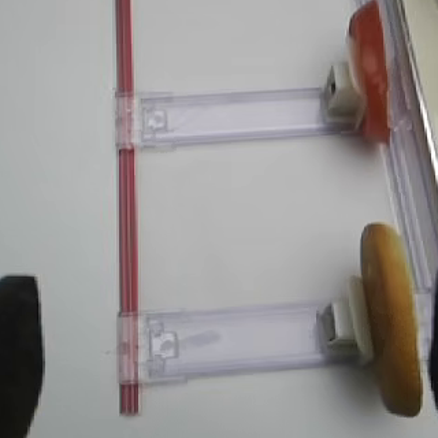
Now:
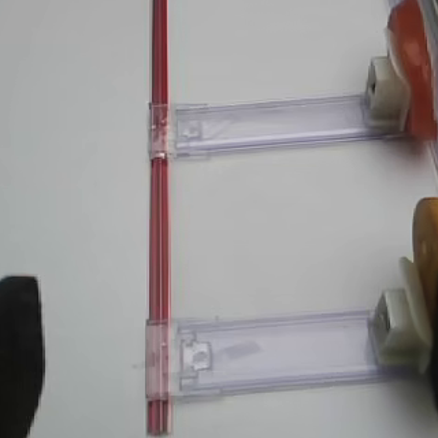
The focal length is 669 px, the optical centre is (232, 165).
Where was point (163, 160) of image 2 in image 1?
[130, 151]
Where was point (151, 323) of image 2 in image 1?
[122, 315]
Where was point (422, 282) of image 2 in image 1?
[366, 299]
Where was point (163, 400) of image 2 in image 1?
[134, 384]
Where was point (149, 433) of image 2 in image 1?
[122, 414]
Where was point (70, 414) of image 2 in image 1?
[51, 397]
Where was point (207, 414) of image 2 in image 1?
[173, 397]
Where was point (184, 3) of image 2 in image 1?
out of view
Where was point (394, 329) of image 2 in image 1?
[340, 336]
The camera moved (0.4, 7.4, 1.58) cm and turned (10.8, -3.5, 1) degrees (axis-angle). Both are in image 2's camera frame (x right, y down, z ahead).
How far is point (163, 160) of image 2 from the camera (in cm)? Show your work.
Same point in image 1: (130, 151)
Lens distortion: small
Corrected for the turn = (130, 151) rotated by (-10.8, 3.5, -1) degrees = (171, 279)
Shift in y = 279 - 160 = 119 px
Pixels from centre = 279 - 165 = 114 px
Depth = (focal length × move down - pixels from centre × move ahead) / shift = (669 × 7.4 - 114 × 1.58) / 119 = (4950.6 - 180.12) / 119 = 4770.48 / 119 = 40.1 cm
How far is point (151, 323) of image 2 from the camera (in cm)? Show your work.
Same point in image 1: (122, 315)
Lens distortion: small
Corrected for the turn = (122, 315) rotated by (-10.8, 3.5, -1) degrees = (162, 455)
Shift in y = 455 - 323 = 132 px
Pixels from centre = 455 - 165 = 290 px
Depth = (focal length × move down - pixels from centre × move ahead) / shift = (669 × 7.4 - 290 × 1.58) / 132 = (4950.6 - 458.2) / 132 = 4492.4 / 132 = 34.0 cm
